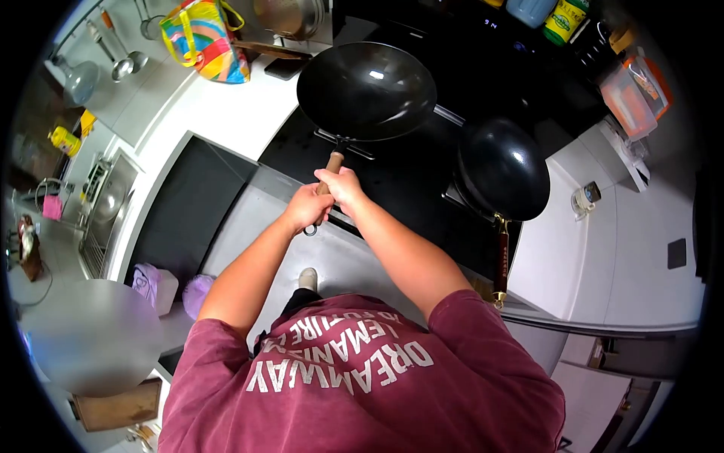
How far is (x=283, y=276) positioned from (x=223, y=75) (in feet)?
3.69

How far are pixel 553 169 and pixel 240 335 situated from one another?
1.13 m

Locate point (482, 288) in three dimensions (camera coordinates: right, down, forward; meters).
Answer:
(0.426, 0.218, 0.693)

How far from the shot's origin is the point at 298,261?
54.73 inches

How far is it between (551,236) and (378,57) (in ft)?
2.89

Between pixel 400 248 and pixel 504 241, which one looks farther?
pixel 504 241

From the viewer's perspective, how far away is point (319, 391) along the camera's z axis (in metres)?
0.17

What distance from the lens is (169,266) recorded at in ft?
3.43

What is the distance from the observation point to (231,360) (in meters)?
0.21

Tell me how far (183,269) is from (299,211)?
1197 millimetres

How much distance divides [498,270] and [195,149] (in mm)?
1581

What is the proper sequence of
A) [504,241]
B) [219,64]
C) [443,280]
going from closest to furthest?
[443,280] < [504,241] < [219,64]

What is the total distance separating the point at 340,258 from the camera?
1.39m

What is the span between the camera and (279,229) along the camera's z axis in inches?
14.73

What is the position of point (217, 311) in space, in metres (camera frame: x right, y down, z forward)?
(-0.198, 0.122, 0.267)

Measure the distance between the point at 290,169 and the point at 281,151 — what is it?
0.229ft

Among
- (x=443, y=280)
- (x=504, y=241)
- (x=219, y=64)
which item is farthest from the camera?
(x=219, y=64)

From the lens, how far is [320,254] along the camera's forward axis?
140.2cm

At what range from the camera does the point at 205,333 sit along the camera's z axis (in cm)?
23.5

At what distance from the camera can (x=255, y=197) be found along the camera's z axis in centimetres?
141.0

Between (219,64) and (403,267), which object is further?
(219,64)

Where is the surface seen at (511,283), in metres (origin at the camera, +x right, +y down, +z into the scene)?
(0.502, 0.192, 0.618)

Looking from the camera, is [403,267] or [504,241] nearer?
[403,267]
